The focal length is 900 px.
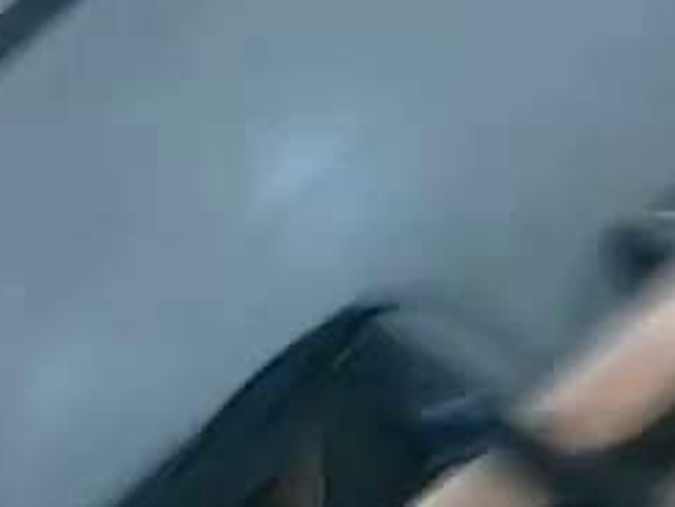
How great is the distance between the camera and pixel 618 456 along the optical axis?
0.224 metres

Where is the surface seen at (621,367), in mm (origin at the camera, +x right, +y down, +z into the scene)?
(81, 33, 248)

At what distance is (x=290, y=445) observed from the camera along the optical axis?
0.099 meters

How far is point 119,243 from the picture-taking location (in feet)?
3.016

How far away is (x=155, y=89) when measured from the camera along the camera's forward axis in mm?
946

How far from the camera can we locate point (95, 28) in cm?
98.9

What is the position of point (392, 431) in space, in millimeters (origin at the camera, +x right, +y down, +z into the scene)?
(17, 54, 271)

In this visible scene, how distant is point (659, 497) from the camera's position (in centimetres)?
24.3

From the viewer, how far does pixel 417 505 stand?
0.847ft

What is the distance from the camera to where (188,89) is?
3.061 ft

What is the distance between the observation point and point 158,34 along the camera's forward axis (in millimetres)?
961

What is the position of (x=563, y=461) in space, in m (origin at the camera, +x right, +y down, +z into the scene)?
(0.058, 0.054, 0.225)
